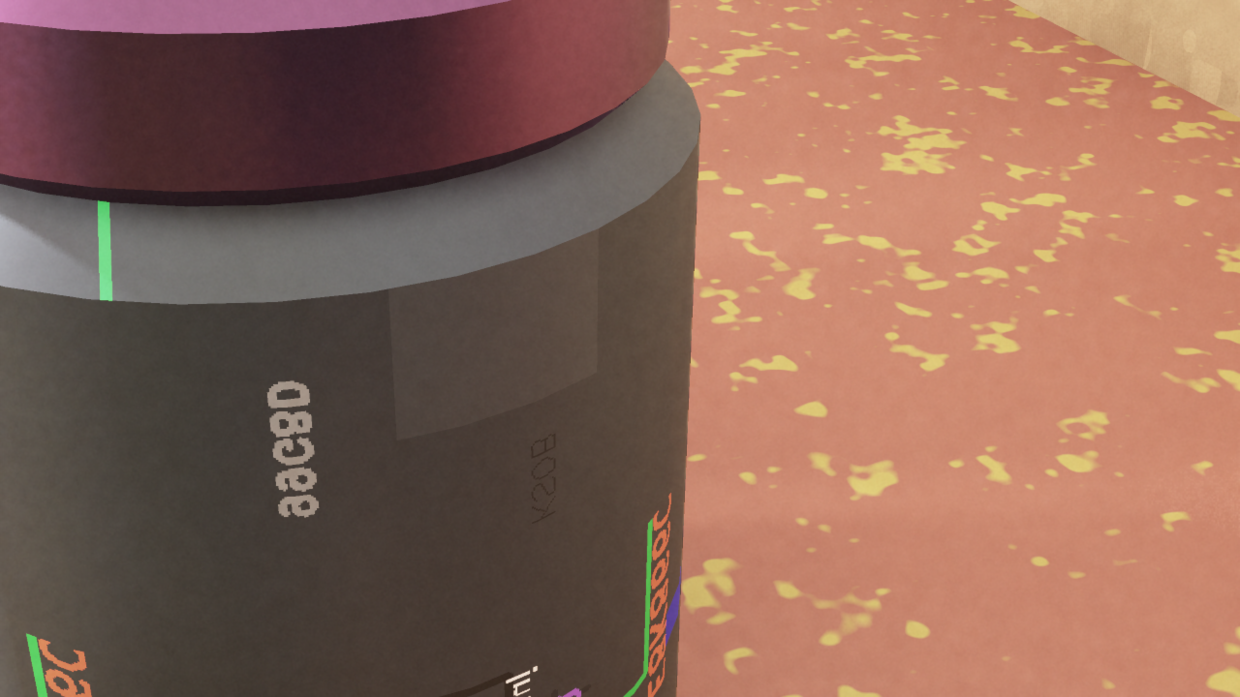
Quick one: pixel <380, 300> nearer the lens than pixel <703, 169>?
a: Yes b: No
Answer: a: Yes
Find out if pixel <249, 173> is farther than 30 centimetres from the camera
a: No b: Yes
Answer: a: No
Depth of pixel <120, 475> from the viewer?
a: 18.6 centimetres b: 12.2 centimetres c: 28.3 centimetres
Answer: b: 12.2 centimetres
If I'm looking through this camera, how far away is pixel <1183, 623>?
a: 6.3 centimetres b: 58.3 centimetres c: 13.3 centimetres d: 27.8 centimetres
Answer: d: 27.8 centimetres
